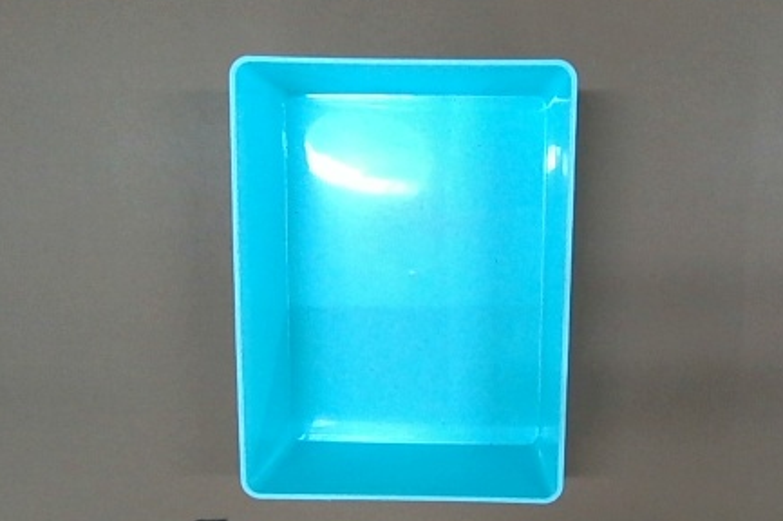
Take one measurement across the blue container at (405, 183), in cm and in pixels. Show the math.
True size ≈ 32.3 cm
Edge pixels: (399, 499), (403, 61)
Size in the image = √((403 − 399)² + (499 − 61)²) = 438 px
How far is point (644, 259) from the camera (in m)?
0.600
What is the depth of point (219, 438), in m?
0.620
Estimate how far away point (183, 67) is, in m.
0.577
